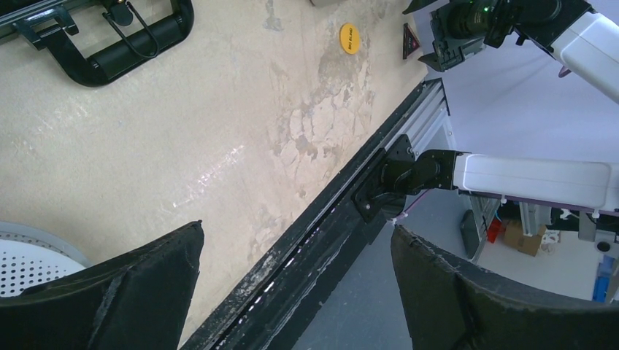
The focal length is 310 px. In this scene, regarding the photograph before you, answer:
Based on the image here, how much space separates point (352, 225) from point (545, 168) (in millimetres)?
295

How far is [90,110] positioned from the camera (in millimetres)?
288

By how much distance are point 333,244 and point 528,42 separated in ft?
1.716

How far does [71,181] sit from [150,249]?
0.246m

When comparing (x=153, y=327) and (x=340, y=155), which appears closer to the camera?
(x=153, y=327)

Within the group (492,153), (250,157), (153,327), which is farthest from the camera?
(492,153)

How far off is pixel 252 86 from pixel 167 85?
0.347 feet

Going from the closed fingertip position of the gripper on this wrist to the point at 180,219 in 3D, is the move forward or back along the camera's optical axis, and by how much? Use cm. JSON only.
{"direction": "forward", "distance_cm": 20.6}

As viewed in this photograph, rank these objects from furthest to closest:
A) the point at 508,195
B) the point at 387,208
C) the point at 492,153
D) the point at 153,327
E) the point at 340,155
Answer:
the point at 492,153 → the point at 387,208 → the point at 340,155 → the point at 508,195 → the point at 153,327

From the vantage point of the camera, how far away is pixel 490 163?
1.484 feet

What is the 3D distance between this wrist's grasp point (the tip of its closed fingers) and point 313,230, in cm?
35.5

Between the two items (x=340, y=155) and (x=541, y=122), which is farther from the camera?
(x=541, y=122)

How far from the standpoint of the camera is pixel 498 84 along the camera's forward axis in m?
0.663

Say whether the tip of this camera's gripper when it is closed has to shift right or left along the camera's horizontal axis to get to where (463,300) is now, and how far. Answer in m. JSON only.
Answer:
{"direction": "right", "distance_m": 0.045}

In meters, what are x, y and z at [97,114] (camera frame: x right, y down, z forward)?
(-0.204, -0.060, 0.292)

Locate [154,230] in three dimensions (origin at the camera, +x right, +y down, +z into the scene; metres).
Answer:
(-0.172, 0.056, 0.335)

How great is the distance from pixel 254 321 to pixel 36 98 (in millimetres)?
349

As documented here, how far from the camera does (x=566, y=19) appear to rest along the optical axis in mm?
378

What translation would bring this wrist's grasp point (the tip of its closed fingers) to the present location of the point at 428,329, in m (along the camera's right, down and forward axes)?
(0.045, 0.025, -0.048)

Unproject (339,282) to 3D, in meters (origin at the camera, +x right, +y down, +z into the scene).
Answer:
(0.044, 0.182, 0.542)

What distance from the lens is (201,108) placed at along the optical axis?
1.181 ft

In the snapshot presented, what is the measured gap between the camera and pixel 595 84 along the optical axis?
0.372 m

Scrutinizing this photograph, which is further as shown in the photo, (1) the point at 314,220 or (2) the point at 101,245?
(1) the point at 314,220

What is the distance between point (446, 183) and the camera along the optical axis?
0.490m

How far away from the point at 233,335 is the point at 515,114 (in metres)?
0.701

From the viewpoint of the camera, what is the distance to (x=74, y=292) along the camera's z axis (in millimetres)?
69

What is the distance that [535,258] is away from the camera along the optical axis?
8.291 feet
